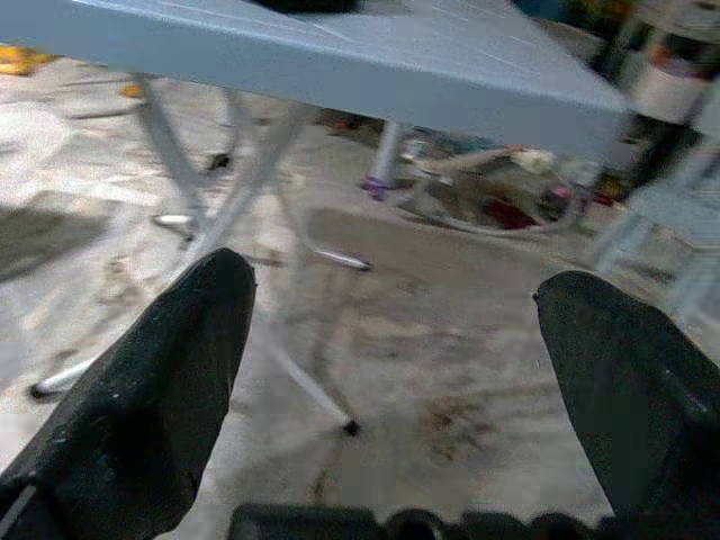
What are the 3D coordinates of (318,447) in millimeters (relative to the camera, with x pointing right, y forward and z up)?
(-81, 886, -353)

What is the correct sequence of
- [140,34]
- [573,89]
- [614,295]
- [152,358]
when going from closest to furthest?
[152,358], [614,295], [140,34], [573,89]

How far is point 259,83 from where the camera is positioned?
0.338 metres

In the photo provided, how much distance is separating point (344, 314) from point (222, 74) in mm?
861

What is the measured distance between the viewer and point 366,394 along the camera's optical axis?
990mm

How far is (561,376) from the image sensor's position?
0.311 ft

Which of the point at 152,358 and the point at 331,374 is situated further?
the point at 331,374

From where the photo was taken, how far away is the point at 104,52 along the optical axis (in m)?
0.333

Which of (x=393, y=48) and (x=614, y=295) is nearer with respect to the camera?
(x=614, y=295)

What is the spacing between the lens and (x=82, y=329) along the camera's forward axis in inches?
38.60

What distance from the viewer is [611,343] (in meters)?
0.076

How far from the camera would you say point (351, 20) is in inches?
15.81

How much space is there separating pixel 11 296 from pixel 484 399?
3.563 ft

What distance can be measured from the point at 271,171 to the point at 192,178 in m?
0.155

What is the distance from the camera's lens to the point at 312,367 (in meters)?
1.014

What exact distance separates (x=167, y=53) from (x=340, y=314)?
870 millimetres

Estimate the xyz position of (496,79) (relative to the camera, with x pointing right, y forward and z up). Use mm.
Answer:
(106, 350, 145)

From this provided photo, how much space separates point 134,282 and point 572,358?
46.17 inches

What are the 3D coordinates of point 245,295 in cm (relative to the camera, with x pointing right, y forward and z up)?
(-2.3, 9.3, -0.6)

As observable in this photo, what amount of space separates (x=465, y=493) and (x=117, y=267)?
952mm

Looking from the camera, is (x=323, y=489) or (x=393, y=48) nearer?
(x=393, y=48)

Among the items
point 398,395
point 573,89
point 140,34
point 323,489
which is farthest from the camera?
point 398,395

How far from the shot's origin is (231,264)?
0.092 meters
